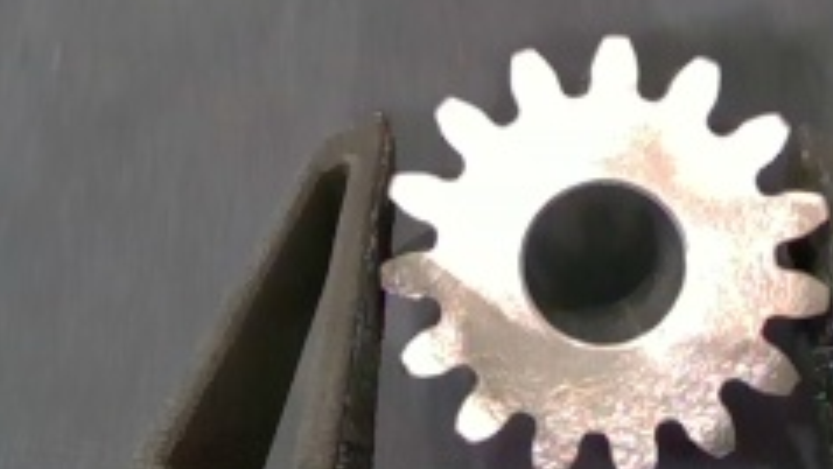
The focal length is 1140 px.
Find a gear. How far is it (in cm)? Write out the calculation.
Location: (607, 358)
Opposite edges: (593, 432), (625, 41)
Apparent size = √((625 - 593)² + (432 - 41)²) = 392 px
Actual size ≈ 4.0 cm
Distance from the camera = focal length · actual size / apparent size = 1140 · 4.0 / 392 = 11.6 cm
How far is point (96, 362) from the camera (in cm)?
15.8
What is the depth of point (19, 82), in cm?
15.6
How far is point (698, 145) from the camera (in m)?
0.12
